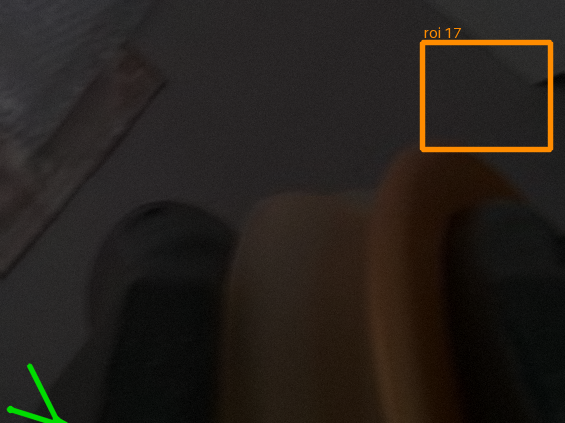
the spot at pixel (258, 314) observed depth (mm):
84
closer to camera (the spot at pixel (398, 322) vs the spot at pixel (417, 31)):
spot at pixel (398, 322)
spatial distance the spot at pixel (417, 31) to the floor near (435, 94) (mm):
52
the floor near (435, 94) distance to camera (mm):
651
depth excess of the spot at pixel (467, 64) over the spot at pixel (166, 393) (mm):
586
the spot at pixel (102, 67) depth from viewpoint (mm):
635
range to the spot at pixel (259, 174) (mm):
646
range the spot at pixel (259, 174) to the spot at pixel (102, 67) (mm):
147
